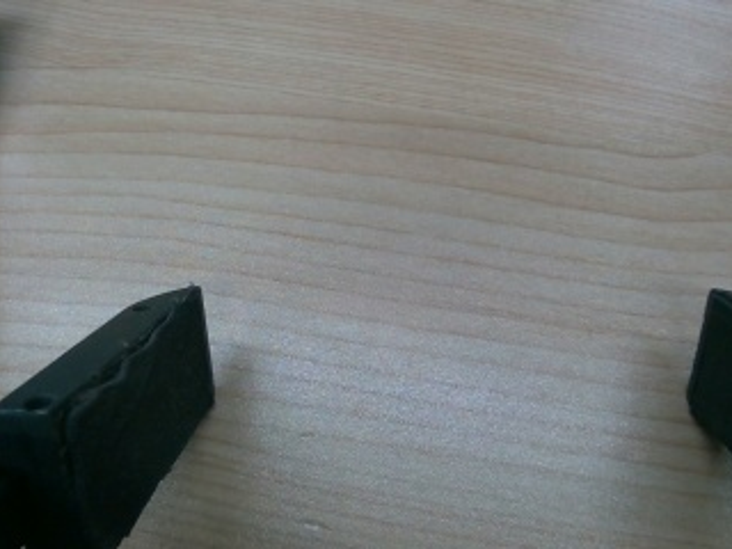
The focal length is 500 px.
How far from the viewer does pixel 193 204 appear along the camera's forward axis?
4.71 inches

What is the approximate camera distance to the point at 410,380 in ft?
0.317

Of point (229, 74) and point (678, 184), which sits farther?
point (229, 74)

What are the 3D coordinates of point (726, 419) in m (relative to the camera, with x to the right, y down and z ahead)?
(0.056, 0.023, 0.073)

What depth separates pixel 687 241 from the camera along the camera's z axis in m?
0.106

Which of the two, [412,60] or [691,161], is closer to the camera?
[691,161]

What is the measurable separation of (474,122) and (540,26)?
1.70 inches

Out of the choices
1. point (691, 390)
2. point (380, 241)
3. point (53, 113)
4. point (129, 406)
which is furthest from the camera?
point (53, 113)

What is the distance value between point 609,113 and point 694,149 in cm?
2.3

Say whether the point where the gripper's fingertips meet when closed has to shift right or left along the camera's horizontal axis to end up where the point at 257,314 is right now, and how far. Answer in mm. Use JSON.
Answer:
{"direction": "left", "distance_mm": 40}

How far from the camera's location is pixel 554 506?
0.278 ft

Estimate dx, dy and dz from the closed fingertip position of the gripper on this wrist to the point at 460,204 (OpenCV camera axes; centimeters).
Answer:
(0.5, -2.3, 0.3)

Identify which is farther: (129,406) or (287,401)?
(287,401)

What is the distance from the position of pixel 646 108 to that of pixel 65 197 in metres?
0.147

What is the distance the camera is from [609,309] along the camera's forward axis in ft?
0.329

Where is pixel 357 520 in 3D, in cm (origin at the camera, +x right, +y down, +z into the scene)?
(-0.1, 4.3, 8.6)

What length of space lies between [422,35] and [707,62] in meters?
0.080

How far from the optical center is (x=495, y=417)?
0.092m

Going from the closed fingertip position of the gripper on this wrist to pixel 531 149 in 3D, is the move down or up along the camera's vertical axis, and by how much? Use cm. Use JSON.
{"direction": "up", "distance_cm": 3.7}

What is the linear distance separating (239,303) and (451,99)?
0.247 feet

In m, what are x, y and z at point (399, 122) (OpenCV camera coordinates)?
(0.009, -0.039, 0.127)

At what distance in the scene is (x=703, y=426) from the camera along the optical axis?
8.9 centimetres

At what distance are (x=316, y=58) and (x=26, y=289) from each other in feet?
0.300

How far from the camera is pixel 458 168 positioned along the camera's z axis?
4.70 inches

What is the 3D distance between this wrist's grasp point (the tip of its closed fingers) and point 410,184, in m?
0.030

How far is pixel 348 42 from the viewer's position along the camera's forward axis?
14.2 cm

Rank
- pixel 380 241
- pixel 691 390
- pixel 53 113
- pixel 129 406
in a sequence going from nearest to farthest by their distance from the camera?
pixel 129 406 → pixel 691 390 → pixel 380 241 → pixel 53 113
